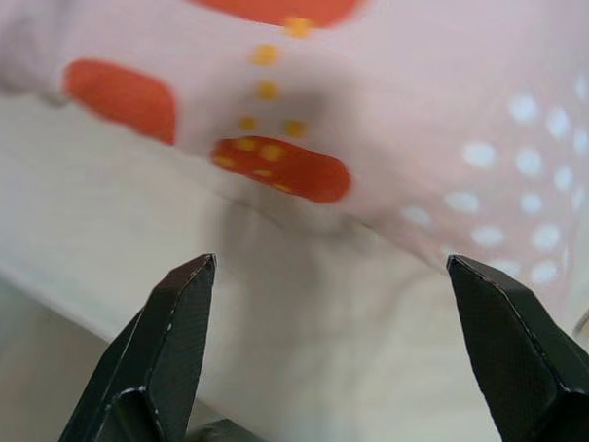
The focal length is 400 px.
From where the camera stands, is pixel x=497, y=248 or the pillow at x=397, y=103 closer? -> pillow at x=397, y=103
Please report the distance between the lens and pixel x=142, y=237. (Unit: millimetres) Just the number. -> 269
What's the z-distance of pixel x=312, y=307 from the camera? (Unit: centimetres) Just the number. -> 24.9
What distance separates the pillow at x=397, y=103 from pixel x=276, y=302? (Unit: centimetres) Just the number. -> 15.0
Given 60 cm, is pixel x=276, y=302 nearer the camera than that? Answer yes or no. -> Yes
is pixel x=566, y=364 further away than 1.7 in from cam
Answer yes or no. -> Yes
